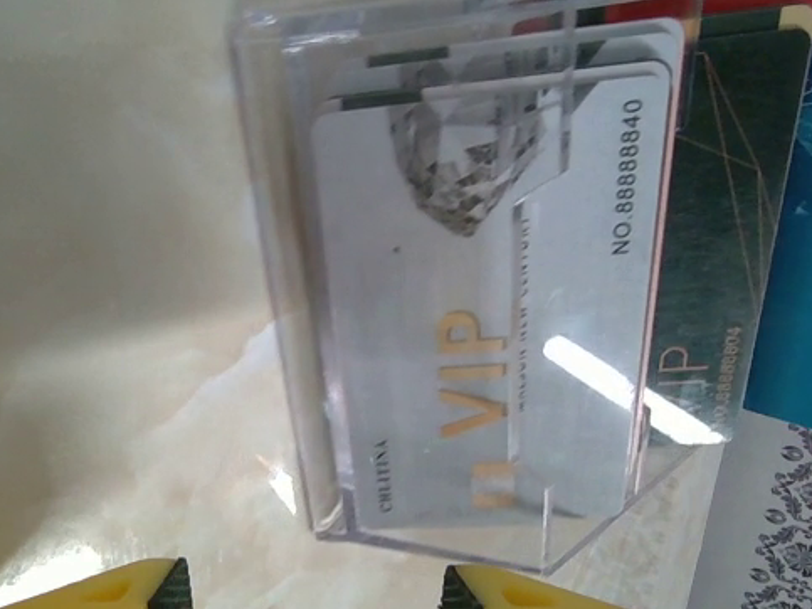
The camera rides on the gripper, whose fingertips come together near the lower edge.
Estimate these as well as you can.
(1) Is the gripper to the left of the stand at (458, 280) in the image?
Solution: Yes.
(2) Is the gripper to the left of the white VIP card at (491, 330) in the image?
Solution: Yes.
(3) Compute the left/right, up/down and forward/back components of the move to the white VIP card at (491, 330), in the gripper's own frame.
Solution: Right by 1.2 in, up by 0.9 in and forward by 1.6 in.
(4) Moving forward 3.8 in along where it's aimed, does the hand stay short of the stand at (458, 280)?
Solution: No.
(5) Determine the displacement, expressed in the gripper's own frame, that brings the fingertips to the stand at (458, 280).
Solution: Right by 1.0 in, up by 1.3 in and forward by 1.6 in.
